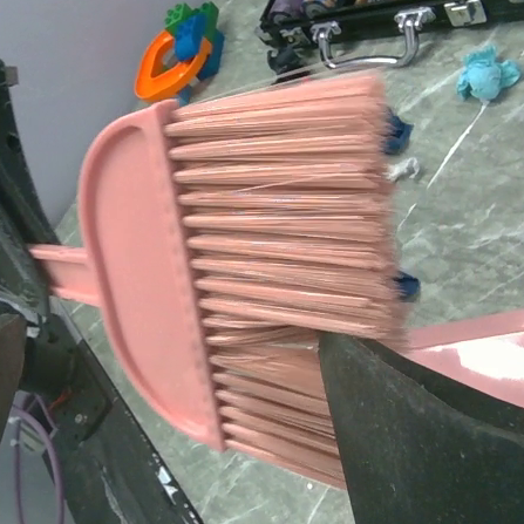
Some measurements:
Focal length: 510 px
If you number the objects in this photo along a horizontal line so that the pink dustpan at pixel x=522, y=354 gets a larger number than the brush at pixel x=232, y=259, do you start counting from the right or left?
Left.

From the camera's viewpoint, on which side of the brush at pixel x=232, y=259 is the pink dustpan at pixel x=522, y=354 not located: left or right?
Left.

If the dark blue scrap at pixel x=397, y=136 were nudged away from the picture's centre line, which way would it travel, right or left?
Right.

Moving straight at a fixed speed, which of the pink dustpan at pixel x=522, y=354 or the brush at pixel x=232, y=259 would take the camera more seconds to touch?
The pink dustpan.

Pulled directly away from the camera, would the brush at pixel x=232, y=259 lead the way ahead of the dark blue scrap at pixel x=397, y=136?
No.

